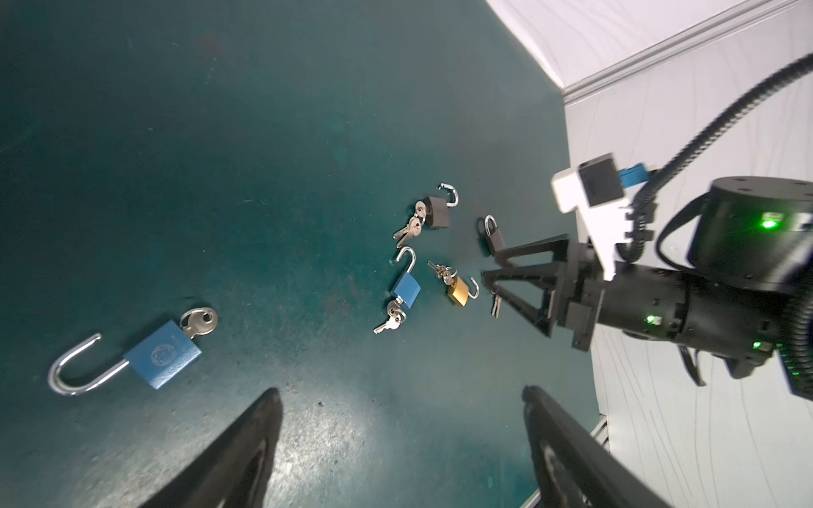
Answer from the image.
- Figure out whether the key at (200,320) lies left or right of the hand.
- left
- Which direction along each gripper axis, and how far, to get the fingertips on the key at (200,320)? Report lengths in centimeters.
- left: 11.6 cm, down: 2.4 cm, forward: 7.0 cm
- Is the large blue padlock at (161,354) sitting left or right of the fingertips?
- left
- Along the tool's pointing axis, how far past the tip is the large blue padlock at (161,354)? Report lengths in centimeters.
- 4.9 cm
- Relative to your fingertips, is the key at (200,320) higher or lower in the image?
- higher
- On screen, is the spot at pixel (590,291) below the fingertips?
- no
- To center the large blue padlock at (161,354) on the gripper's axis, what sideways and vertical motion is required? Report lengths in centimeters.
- left: 12.4 cm, down: 2.8 cm
